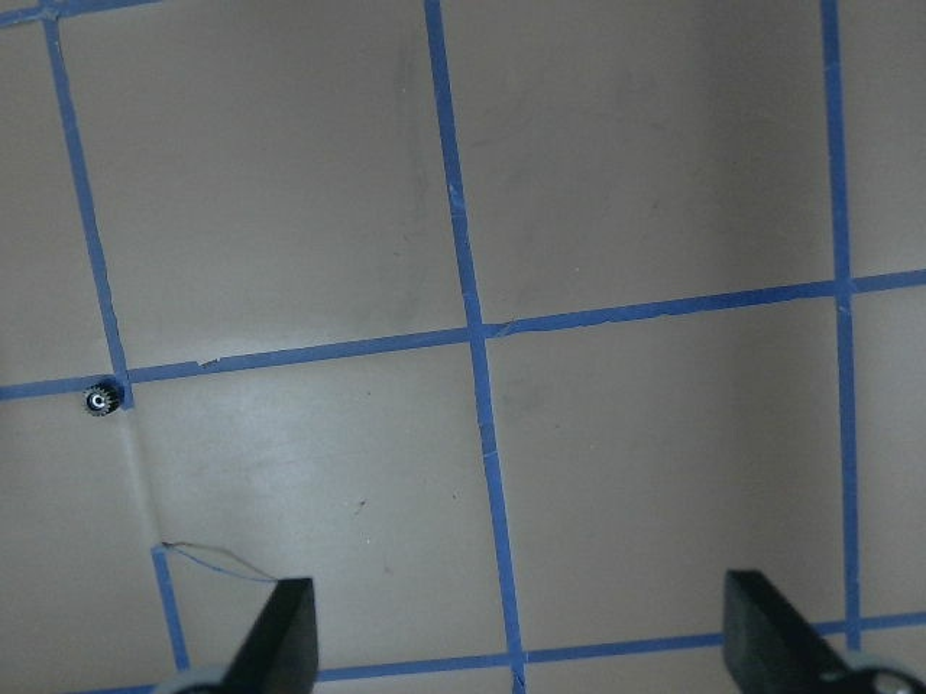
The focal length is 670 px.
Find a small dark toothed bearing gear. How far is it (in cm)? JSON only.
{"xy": [102, 398], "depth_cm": 45.7}
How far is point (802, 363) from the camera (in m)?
0.442
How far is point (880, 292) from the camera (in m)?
0.432
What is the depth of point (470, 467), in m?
0.463
